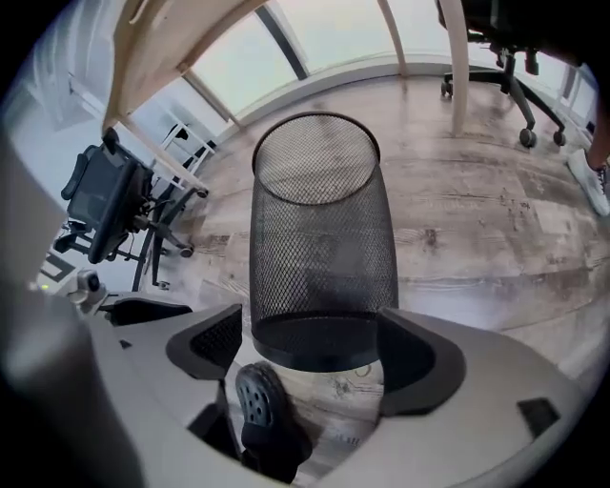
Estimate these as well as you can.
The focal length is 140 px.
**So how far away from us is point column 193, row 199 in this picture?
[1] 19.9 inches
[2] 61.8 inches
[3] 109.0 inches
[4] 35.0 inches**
4

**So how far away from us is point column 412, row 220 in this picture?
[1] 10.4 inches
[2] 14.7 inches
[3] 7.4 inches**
1

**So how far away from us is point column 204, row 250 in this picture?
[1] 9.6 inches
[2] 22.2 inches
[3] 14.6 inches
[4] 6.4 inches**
2

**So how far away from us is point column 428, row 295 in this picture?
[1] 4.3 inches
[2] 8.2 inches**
2

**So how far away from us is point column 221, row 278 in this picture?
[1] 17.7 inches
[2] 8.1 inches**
1

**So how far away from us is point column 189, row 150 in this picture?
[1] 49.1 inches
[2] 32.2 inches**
1

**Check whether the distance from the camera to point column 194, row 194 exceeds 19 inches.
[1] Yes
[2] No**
1

